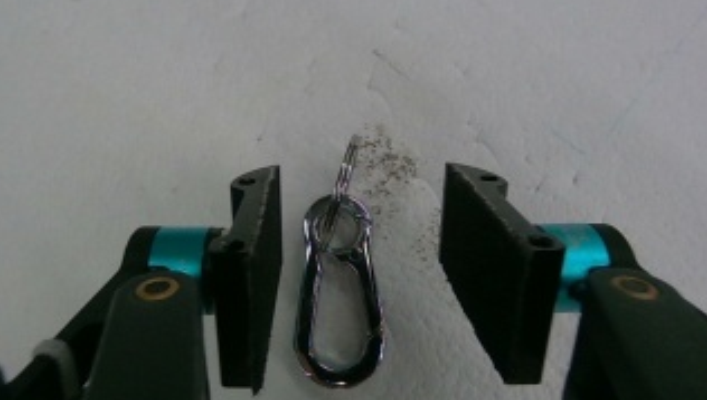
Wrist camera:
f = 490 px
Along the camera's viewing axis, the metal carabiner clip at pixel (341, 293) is 5 in out.
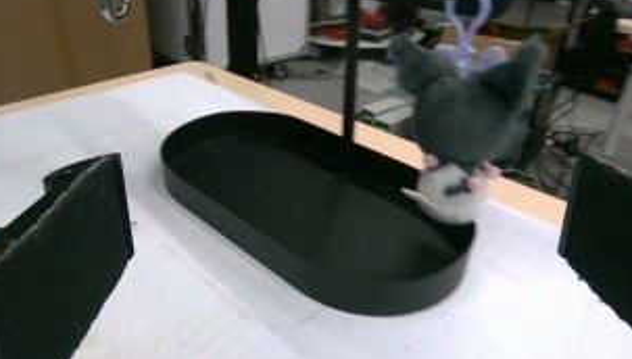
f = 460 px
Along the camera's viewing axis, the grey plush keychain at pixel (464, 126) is 11 in out.
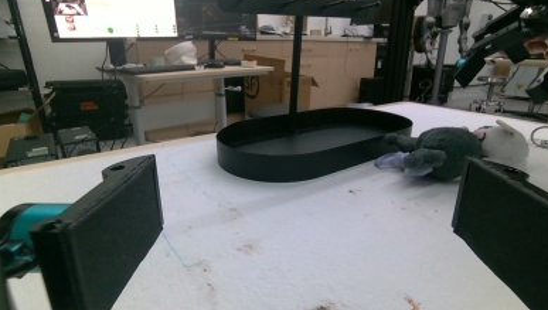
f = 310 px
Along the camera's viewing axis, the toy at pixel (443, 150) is 12 in out.
